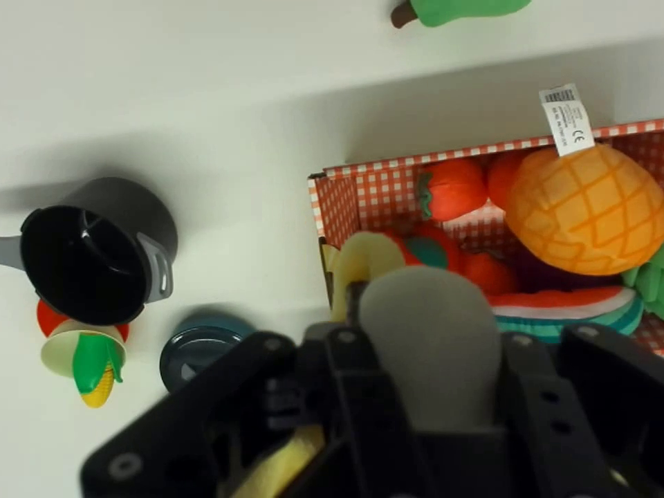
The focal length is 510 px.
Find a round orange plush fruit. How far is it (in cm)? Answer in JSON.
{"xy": [588, 216], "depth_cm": 31.6}
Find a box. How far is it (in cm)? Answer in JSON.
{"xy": [364, 191], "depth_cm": 45.1}
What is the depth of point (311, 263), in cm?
49.5
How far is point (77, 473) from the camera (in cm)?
65.1
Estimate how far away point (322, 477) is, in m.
0.085
